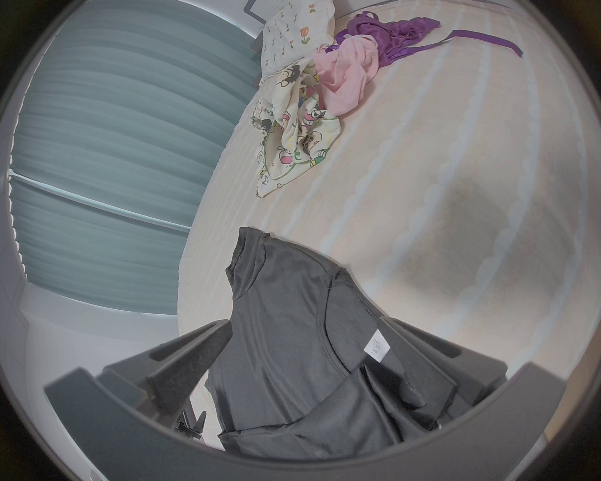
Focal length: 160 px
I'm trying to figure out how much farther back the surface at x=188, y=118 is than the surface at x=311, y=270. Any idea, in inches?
about 28.0 in
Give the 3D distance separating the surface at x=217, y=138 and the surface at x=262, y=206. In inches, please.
about 49.6 in
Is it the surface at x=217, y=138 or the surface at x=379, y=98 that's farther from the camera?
the surface at x=217, y=138
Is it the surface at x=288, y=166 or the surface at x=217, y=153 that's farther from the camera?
the surface at x=217, y=153
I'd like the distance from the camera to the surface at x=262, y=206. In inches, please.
about 13.5 in
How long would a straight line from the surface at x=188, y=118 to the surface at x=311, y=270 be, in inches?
about 59.0 in
